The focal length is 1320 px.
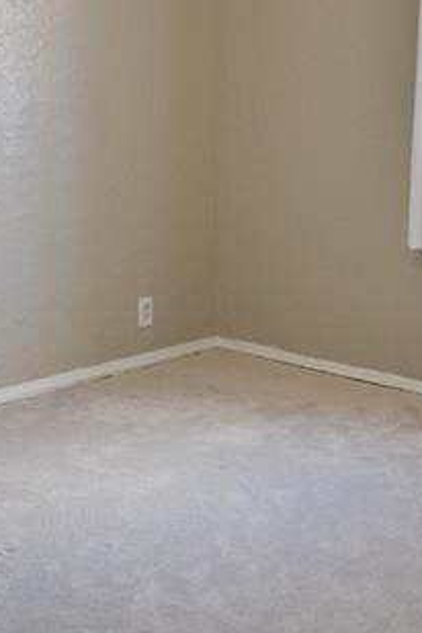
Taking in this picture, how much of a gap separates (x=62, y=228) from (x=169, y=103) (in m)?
0.77

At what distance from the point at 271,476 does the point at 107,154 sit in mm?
1680

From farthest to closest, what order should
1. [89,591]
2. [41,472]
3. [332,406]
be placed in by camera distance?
1. [332,406]
2. [41,472]
3. [89,591]

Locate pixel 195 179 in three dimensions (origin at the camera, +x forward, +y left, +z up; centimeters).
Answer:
(571, 7, 60)

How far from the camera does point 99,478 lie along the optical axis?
4188 mm

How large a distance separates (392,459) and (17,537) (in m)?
1.34

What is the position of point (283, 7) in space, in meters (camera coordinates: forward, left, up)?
(5.41, -0.30, 1.29)

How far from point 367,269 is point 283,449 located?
1.10 metres

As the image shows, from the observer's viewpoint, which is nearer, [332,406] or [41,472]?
[41,472]

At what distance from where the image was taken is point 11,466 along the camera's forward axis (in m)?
4.28

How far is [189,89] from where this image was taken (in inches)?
221

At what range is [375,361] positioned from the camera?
5353 millimetres

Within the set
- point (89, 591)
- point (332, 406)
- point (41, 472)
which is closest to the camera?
point (89, 591)

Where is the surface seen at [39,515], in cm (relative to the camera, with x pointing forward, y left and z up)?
(388, 50, -58)

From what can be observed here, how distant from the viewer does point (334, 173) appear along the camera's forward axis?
536 centimetres

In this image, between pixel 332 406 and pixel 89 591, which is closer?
pixel 89 591

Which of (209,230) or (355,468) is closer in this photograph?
(355,468)

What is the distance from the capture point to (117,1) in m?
5.21

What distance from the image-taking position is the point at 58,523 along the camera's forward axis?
3822 millimetres

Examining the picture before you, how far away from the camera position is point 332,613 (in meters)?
3.29

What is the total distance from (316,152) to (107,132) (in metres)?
0.87

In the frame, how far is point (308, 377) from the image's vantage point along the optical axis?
539 centimetres

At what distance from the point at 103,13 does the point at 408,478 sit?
222cm
